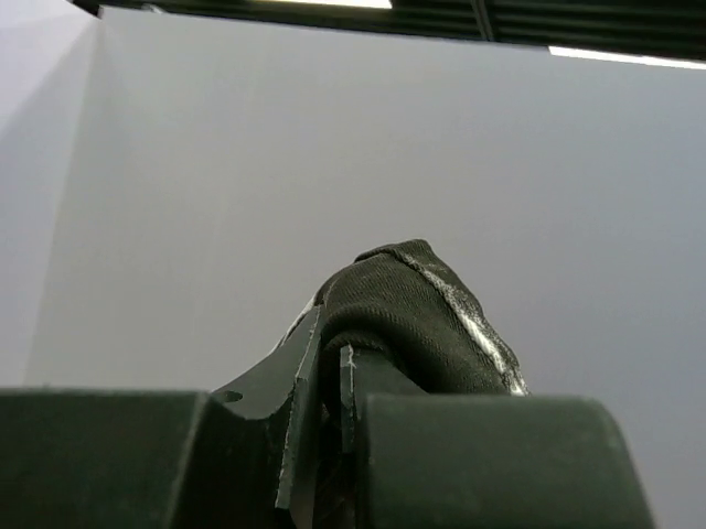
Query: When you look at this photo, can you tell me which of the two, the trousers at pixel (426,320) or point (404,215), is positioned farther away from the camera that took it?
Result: Point (404,215) is more distant.
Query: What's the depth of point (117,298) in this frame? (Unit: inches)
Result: Somewhere near 30.7 in.
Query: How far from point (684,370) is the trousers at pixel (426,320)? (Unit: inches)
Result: roughly 20.9 in
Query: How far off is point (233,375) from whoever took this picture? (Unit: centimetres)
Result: That's 70.3 cm.
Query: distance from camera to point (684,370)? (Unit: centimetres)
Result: Estimated at 48.8 cm.
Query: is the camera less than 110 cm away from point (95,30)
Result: Yes.
